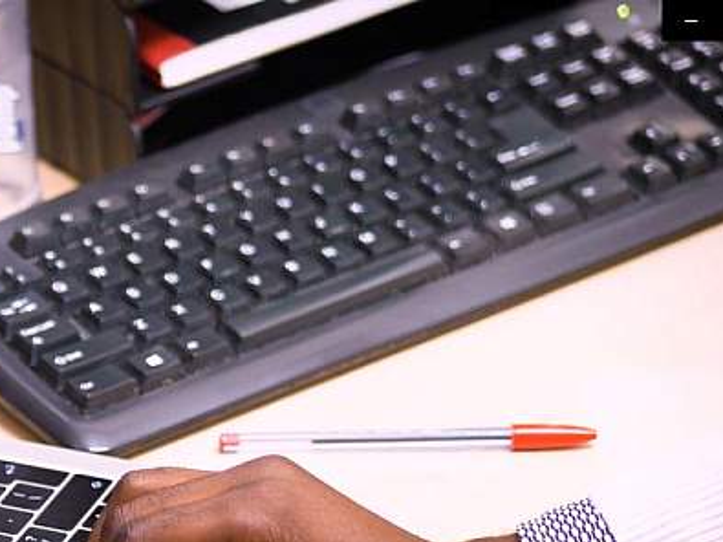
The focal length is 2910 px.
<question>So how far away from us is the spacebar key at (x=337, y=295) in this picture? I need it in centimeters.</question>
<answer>approximately 123 centimetres</answer>
